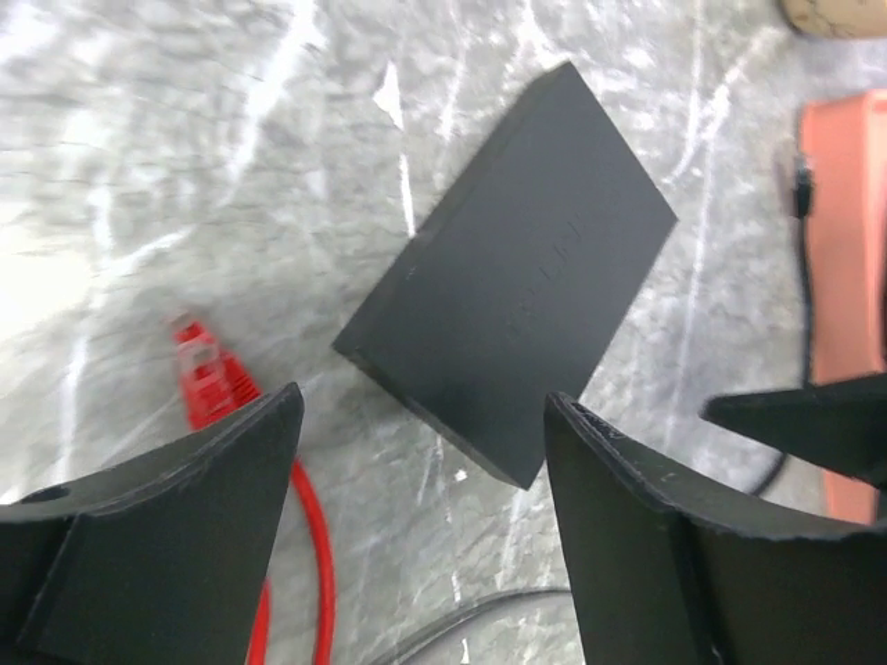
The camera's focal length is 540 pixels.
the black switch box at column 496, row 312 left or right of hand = Right.
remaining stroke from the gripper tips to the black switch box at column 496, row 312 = 6.4 cm.
